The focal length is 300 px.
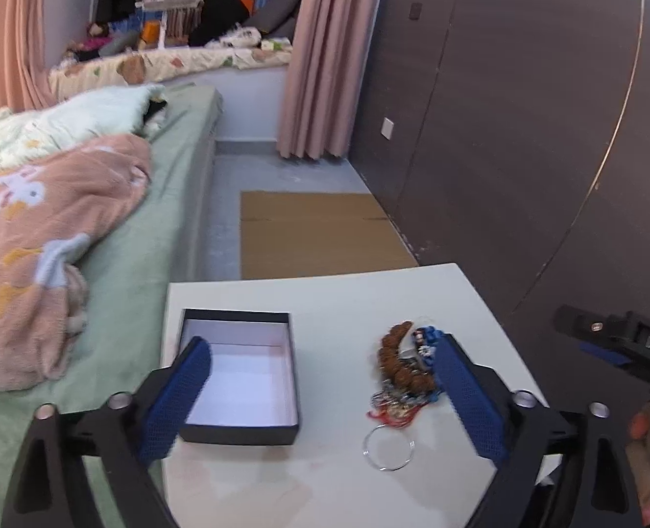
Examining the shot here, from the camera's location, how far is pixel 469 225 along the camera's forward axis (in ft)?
2.958

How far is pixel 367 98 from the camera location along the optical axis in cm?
154.0

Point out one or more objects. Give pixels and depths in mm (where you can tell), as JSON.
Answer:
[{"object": "open black box", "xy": [242, 373], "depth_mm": 290}, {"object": "white table", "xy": [321, 495], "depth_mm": 211}, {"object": "dark panelled wall", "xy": [541, 137], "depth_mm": 589}, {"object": "bed", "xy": [134, 255], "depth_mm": 386}, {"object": "pink blanket", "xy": [22, 255]}, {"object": "thin silver bangle", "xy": [388, 446]}]

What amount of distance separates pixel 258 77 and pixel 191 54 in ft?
1.372

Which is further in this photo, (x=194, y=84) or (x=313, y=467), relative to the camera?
(x=194, y=84)

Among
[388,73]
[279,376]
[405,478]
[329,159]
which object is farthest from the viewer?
[329,159]

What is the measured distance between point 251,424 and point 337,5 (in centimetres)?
169.2

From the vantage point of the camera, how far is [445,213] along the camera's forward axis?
3.353 feet

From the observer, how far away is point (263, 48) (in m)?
1.351

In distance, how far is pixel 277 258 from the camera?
1.098 metres

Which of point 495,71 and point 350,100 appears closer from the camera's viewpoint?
point 495,71

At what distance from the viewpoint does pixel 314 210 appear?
137.8cm

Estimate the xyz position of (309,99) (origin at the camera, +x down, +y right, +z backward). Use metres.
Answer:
(-0.884, -0.080, -1.453)

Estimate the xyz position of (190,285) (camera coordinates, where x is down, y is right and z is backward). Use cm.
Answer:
(2.8, -17.4, -36.4)

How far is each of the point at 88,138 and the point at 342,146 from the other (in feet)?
4.737

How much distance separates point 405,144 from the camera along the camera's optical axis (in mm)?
1226

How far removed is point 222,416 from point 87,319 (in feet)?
0.708

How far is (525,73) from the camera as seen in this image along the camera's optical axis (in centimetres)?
57.6
